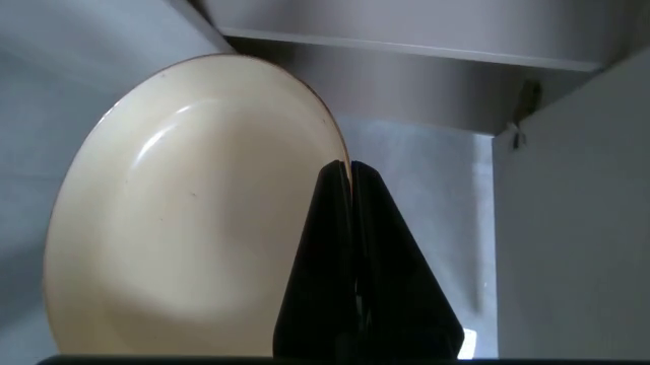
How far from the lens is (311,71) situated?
0.639 metres

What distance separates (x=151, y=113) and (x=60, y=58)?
50.6cm

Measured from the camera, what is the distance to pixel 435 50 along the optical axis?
0.345 meters

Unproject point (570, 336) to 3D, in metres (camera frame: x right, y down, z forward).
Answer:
(0.232, 0.145, 0.308)

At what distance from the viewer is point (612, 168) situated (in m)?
0.252

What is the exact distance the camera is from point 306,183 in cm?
15.5

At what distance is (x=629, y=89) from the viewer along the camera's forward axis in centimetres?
23.7

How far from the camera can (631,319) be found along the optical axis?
0.235 m

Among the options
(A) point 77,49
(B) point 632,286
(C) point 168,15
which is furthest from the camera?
(A) point 77,49

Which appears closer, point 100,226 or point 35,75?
point 100,226

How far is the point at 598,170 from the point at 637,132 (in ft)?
0.155

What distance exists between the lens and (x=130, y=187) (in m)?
0.174

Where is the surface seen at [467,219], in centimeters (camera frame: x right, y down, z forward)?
(30.4, 8.0, 69.6)

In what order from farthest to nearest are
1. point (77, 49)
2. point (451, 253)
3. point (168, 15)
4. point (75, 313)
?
point (451, 253), point (77, 49), point (168, 15), point (75, 313)

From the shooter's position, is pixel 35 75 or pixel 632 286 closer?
pixel 632 286

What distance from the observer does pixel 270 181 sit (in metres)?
0.164

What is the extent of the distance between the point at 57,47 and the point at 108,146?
431 mm

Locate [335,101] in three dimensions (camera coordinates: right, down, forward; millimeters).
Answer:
(25, -152, 633)

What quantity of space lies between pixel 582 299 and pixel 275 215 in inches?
11.62

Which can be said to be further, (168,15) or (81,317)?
(168,15)

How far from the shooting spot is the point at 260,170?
166 millimetres

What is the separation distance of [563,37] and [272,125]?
0.316m

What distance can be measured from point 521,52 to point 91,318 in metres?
0.395
